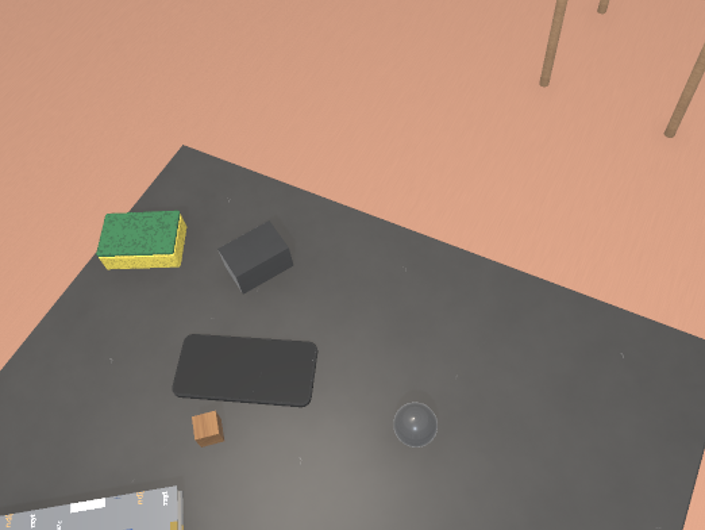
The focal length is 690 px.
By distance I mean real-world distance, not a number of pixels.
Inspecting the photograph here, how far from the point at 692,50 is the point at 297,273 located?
71.57 inches

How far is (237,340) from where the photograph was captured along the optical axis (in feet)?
2.47

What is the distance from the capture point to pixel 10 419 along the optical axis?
0.73 metres

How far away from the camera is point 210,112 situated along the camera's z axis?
2.12m

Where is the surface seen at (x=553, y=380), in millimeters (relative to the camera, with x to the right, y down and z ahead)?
(205, 118, 713)

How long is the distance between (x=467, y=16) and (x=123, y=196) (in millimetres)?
1245

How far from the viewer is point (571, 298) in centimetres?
76.1

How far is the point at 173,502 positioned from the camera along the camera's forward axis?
2.147ft

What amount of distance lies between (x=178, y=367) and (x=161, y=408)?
47 millimetres

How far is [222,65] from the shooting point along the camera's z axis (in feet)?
7.33

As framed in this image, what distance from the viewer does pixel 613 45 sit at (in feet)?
7.03

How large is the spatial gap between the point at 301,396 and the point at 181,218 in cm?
27.2

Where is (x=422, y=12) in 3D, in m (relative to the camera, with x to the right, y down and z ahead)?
(0.231, -0.839, 2.292)

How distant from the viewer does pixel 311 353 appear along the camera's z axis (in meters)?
0.74

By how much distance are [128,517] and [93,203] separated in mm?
1484

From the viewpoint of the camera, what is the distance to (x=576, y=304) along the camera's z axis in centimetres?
75.6

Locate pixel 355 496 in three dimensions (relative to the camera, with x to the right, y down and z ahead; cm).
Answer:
(0.3, 22.3, 66.6)
